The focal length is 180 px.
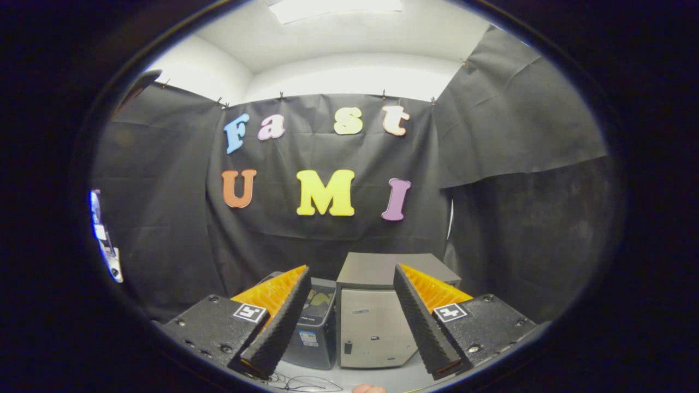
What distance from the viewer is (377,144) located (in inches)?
34.69

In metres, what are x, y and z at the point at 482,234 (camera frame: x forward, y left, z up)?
(0.701, -0.650, -0.209)

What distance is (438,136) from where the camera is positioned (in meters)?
1.00

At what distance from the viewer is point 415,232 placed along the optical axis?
89.1 centimetres

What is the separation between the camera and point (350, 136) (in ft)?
2.92

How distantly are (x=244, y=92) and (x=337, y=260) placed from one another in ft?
5.45

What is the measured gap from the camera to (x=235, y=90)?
3.256 feet

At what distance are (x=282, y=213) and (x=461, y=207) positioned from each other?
100.4 cm

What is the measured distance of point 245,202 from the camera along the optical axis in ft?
2.85

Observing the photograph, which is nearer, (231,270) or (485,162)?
(485,162)

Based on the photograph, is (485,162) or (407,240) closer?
(485,162)

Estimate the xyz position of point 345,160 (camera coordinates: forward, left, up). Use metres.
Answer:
(0.887, 0.047, 0.224)

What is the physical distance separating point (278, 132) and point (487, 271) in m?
1.42

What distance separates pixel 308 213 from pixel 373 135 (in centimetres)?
58.2

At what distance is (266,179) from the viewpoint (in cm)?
87.4

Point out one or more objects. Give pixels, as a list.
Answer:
- washing machine (377,311)
- ceiling light (335,9)
- dark bin (315,330)

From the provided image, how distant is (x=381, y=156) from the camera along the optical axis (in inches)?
34.73
